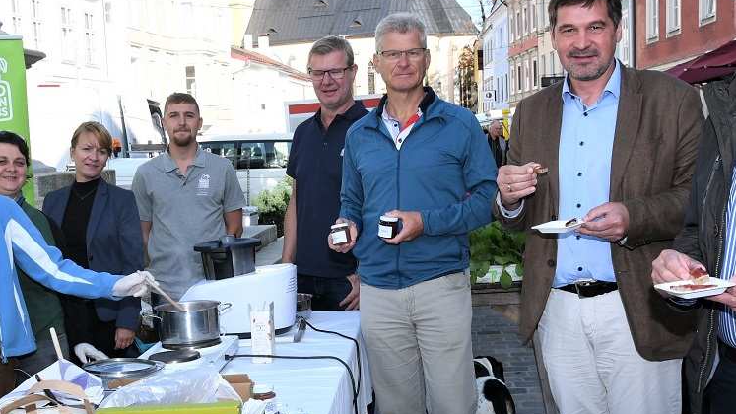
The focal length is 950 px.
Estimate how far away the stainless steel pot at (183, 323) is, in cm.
384.4
